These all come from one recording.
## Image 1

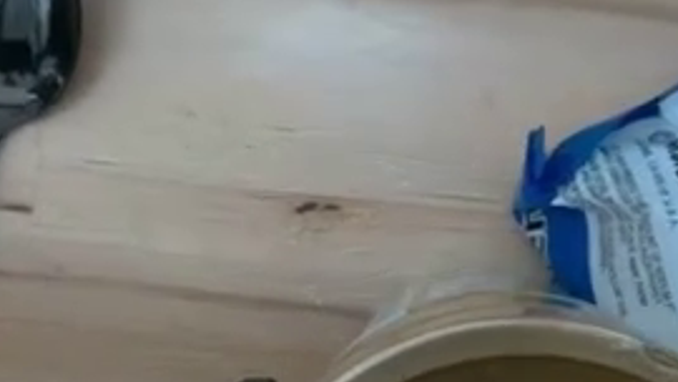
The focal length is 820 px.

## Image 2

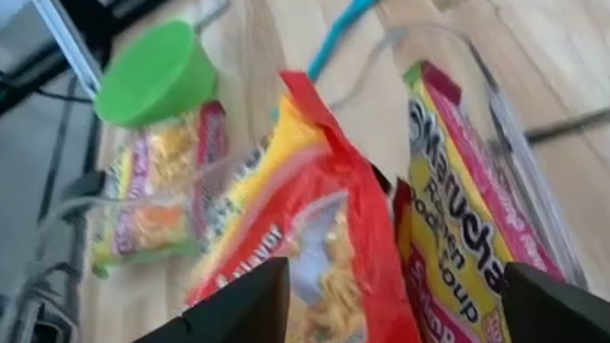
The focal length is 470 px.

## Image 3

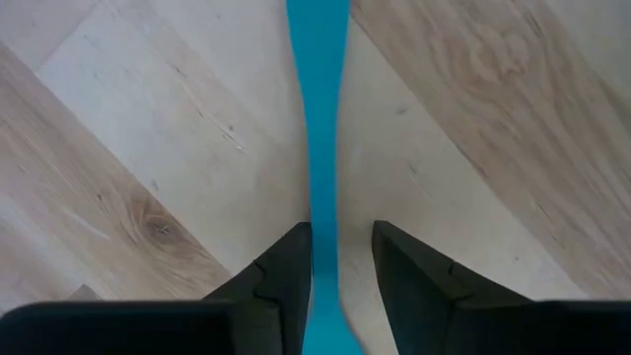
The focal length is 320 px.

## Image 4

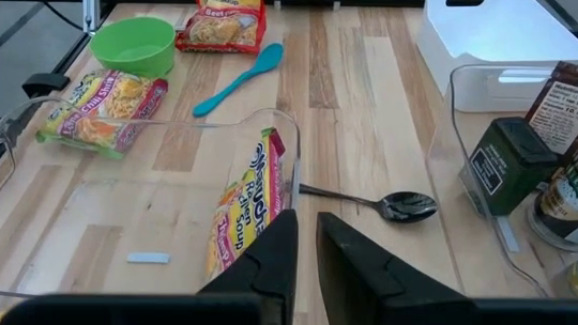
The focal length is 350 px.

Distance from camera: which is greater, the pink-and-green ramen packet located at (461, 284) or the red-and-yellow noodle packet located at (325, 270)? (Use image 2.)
Probably the pink-and-green ramen packet.
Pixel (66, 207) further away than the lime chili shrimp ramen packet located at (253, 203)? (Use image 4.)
Yes.
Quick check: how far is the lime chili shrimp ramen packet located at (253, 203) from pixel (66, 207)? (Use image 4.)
They're about 0.231 m apart.
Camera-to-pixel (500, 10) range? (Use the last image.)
Depth: 0.539 m.
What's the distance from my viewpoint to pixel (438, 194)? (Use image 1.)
It's 0.199 m away.
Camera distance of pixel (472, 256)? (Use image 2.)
About 0.150 m.
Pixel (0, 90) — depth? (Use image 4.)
1.838 m.
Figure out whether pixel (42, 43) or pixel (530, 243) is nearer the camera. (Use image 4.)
Pixel (530, 243) is nearer.
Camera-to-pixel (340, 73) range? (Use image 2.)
Roughly 0.374 m.
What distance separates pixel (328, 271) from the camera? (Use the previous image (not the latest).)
About 0.111 m from the camera.
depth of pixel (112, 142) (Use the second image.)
Estimated at 0.512 m.
